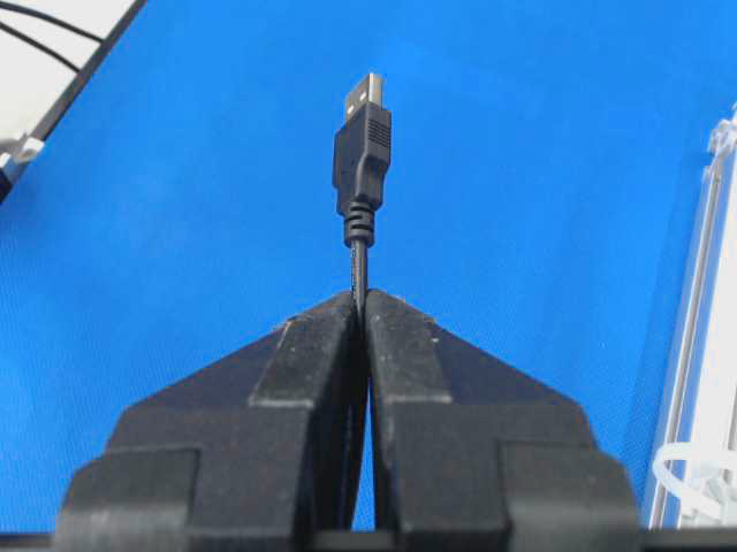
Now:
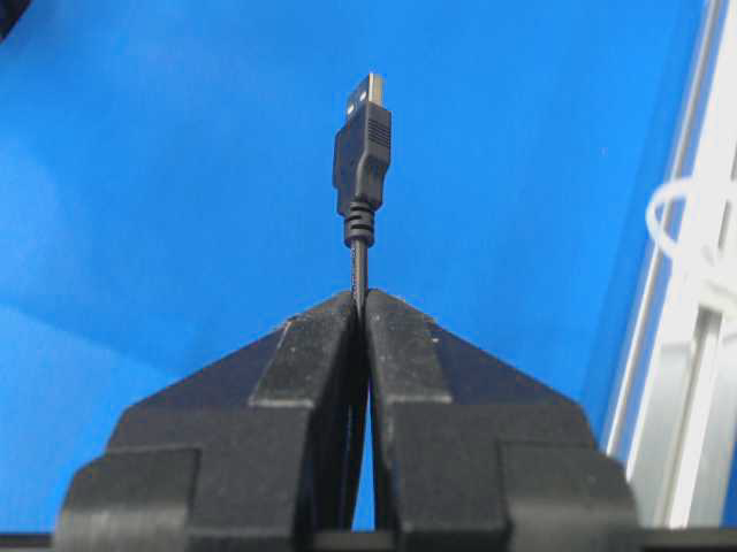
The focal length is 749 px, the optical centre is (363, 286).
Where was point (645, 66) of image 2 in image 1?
[644, 245]
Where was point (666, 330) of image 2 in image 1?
out of view
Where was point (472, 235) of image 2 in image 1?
hidden
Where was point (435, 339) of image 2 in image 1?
on the gripper
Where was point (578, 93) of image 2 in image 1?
[576, 276]
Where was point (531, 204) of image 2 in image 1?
hidden
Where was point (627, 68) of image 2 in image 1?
[625, 247]
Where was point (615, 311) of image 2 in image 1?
hidden
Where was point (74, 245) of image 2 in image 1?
[41, 457]
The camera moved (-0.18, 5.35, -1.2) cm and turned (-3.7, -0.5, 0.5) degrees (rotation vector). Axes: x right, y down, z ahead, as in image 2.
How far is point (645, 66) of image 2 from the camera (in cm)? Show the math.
Same point in image 1: (644, 245)
Lens distortion: small
Corrected for the turn = (644, 245) rotated by (3.7, 0.5, -0.5) degrees = (653, 194)
Shift in y = 194 − 66 = 128 px
Pixels from centre = 194 − 286 = -92 px
Depth = (focal length × move down − pixels from centre × move ahead) / shift = (749 × 5.35 − (-92) × (-1.2)) / 128 = (4007.15 − 110.4) / 128 = 3896.75 / 128 = 30.4 cm
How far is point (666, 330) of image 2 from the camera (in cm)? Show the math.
Same point in image 1: out of view, so can't triangulate
Depth ≈ 22.8 cm
